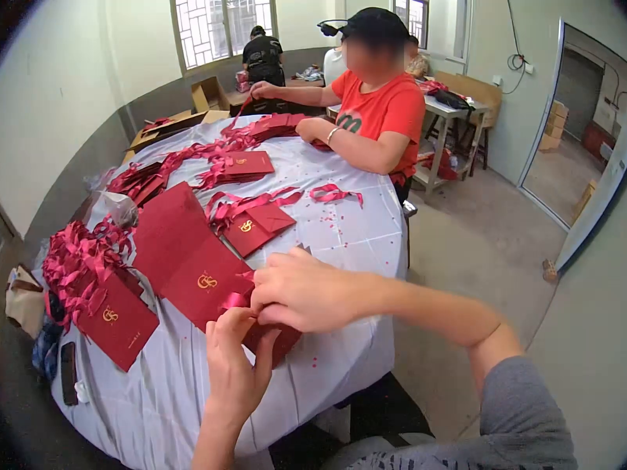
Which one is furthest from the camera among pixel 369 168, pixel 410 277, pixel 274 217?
pixel 410 277

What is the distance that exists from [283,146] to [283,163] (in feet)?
0.433

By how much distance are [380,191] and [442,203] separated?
1422 millimetres

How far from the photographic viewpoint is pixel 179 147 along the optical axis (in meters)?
0.961

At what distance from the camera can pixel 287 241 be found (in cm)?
49.4

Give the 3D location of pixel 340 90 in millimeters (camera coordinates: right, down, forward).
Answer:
(98, -584, 845)

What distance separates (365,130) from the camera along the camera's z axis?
29.26 inches

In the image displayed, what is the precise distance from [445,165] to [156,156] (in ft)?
7.465

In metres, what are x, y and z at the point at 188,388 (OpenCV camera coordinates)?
(-0.203, 0.239, 0.287)

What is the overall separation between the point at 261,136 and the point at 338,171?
375 mm

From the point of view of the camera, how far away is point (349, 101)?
0.794 m

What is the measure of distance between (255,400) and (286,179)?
551 mm

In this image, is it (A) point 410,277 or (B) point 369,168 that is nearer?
(B) point 369,168

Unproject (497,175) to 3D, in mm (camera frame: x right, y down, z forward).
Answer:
(2200, -733, 2221)

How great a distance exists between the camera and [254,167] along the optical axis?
671mm

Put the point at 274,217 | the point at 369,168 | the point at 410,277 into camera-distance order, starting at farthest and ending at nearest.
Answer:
the point at 410,277 > the point at 369,168 > the point at 274,217

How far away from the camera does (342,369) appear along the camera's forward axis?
1.019 ft

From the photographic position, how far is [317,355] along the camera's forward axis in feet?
1.081

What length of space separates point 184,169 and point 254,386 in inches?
32.41

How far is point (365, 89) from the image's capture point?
2.336ft

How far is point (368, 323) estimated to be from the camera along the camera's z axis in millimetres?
354
